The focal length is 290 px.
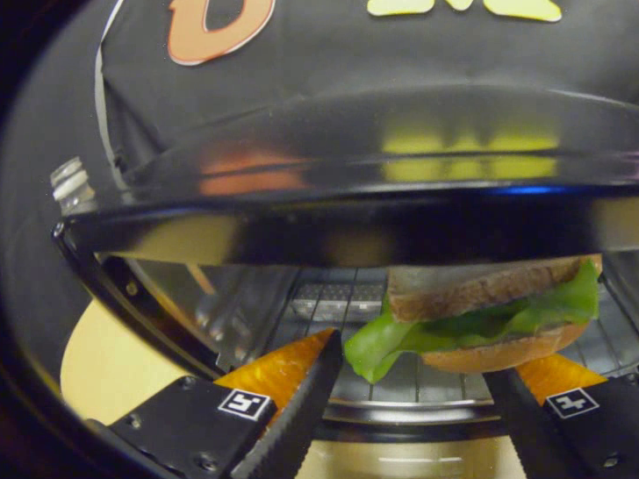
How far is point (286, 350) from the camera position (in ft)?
0.440

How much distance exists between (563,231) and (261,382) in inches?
4.86

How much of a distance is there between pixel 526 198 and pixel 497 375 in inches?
3.99

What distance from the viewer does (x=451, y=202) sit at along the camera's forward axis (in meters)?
0.055

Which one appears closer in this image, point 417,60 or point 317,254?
point 317,254

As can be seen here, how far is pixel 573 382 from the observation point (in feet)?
0.198

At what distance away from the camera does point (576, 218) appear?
46 millimetres

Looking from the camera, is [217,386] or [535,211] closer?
[535,211]

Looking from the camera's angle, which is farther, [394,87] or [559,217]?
[394,87]

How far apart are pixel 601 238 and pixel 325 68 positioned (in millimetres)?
486

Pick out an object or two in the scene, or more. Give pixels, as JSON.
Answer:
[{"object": "oven rack", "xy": [352, 305]}, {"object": "sandwich", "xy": [479, 318]}]

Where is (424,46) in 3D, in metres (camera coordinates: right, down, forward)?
(0.141, -0.351, 0.327)

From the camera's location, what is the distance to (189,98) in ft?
1.620

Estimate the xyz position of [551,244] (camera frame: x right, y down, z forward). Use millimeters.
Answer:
(56, 2, 52)

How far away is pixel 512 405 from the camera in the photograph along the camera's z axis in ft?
0.234

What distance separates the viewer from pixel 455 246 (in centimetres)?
6.1

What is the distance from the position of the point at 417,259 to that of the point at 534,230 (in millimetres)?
30

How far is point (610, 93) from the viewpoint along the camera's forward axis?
0.718 ft
